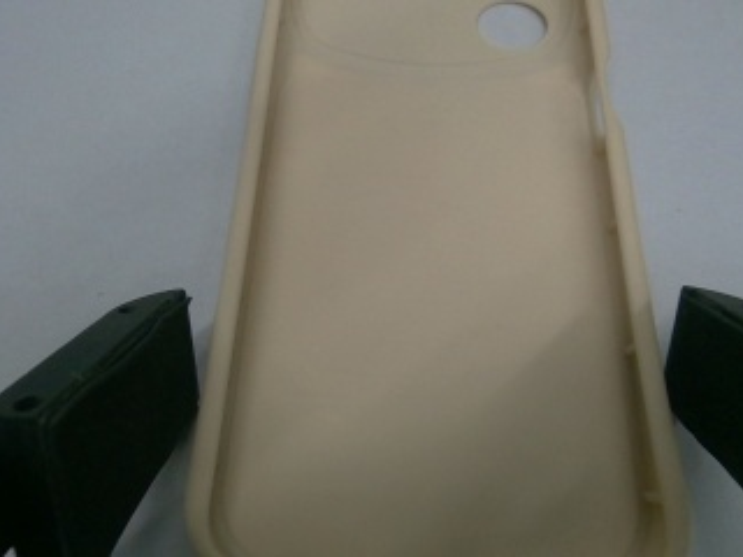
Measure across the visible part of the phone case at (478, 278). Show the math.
Physical size ≈ 8.8 cm
Edge pixels: (226, 278), (646, 278)
Size in the image = 646 − 226 = 420 px
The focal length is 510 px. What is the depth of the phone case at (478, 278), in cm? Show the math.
Distance from the camera = focal length × physical size ÷ size in the image = 510 × 8.8 ÷ 420 = 10.7 cm
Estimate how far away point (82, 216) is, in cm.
11.2
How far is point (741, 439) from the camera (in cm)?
7.3
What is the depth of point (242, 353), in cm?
9.8
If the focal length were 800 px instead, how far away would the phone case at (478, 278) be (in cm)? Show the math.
Distance from the camera = focal length × physical size ÷ size in the image = 800 × 8.8 ÷ 420 = 16.8 cm
